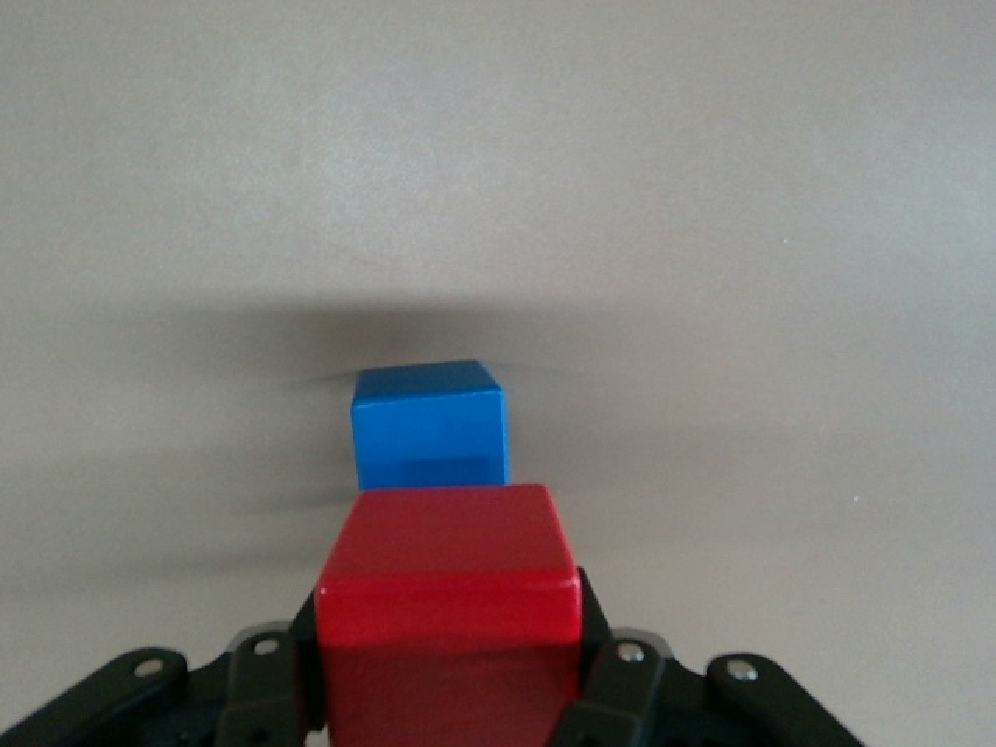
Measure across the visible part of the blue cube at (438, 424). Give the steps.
Real span: about 4.9 cm
Endpoints: (352, 427), (506, 422)
Span in pixels = sqrt((506 - 352)^2 + (427 - 422)^2) = 154 px
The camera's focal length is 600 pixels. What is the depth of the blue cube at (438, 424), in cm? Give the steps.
Distance from the camera = focal length * real span / span in pixels = 600 * 4.9 / 154 = 19.1 cm
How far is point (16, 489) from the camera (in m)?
0.22
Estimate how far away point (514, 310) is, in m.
0.24
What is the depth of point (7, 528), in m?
0.22
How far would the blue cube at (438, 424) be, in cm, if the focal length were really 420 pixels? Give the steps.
Distance from the camera = focal length * real span / span in pixels = 420 * 4.9 / 154 = 13.4 cm
